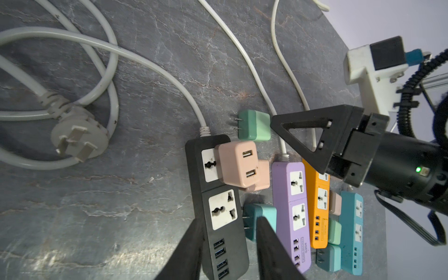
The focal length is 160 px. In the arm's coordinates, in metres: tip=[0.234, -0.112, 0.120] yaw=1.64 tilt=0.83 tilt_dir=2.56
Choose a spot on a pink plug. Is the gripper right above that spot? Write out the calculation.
Pink plug: pixel (238, 167)
Going straight down, the gripper lands at: (225, 228)
Offset right in the picture ~ 0.035 m
Offset up in the picture ~ 0.034 m
Picture right, in the arm's axes = (cos(yaw), sin(yaw)) = (cos(1.64), sin(1.64)) = (-0.069, 0.998)
Picture up, in the arm's axes = (-sin(yaw), cos(yaw)) = (-0.998, -0.069)
Move = offset right * picture right + offset up * picture up = 0.035 * (-0.069, 0.998) + 0.034 * (-0.998, -0.069) = (-0.036, 0.033) m
New position = tip + move = (0.234, -0.112) + (-0.036, 0.033) = (0.198, -0.079) m
Distance to move = sqrt((-0.036)**2 + 0.033**2) = 0.049 m
Lined up (within 0.02 m)? 0.049 >= 0.02, so no
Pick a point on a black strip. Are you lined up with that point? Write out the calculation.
Black strip: pixel (232, 242)
Going straight down, the gripper lands at: (225, 228)
Offset right in the picture ~ 0.062 m
Offset up in the picture ~ -0.048 m
Picture right, in the arm's axes = (cos(yaw), sin(yaw)) = (cos(1.64), sin(1.64)) = (-0.069, 0.998)
Picture up, in the arm's axes = (-sin(yaw), cos(yaw)) = (-0.998, -0.069)
Move = offset right * picture right + offset up * picture up = 0.062 * (-0.069, 0.998) + (-0.048) * (-0.998, -0.069) = (0.044, 0.065) m
New position = tip + move = (0.234, -0.112) + (0.044, 0.065) = (0.278, -0.047) m
Distance to move = sqrt(0.044**2 + 0.065**2) = 0.078 m
Lined up (within 0.02 m)? 0.078 >= 0.02, so no
